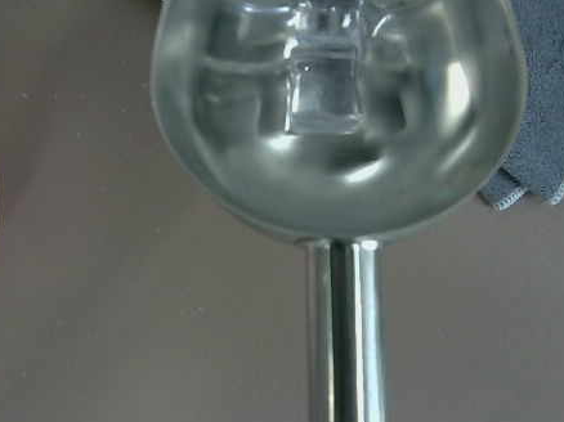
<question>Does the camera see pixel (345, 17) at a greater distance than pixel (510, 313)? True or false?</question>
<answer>false</answer>
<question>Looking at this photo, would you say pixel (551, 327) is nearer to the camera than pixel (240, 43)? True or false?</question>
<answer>false</answer>
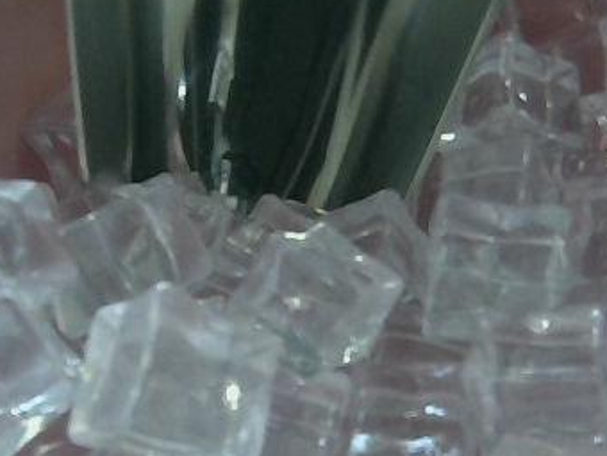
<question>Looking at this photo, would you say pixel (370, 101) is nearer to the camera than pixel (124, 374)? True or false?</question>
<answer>false</answer>
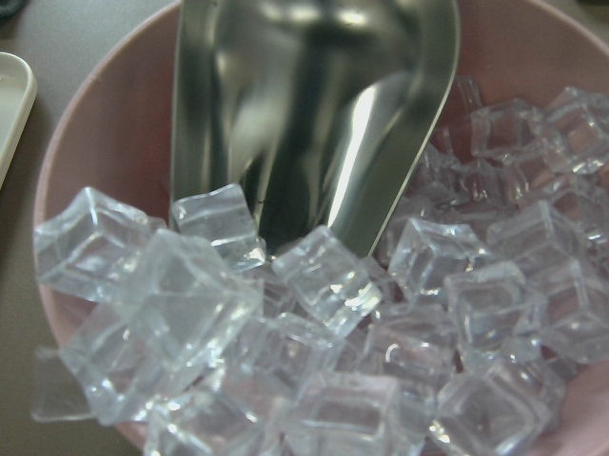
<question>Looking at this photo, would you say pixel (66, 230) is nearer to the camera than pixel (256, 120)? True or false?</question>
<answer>true</answer>
